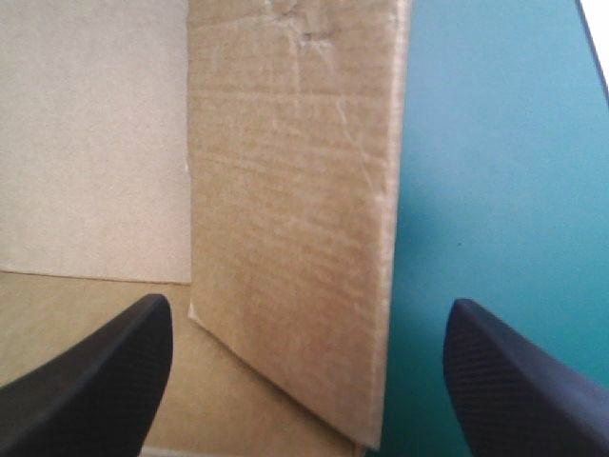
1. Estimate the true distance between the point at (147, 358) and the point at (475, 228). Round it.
15 centimeters.
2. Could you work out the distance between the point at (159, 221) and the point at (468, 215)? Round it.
15 centimeters.
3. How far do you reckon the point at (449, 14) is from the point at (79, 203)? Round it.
20 centimeters.
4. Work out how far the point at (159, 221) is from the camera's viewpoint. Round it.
24 centimeters.
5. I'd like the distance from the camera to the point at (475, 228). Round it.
21 centimeters.
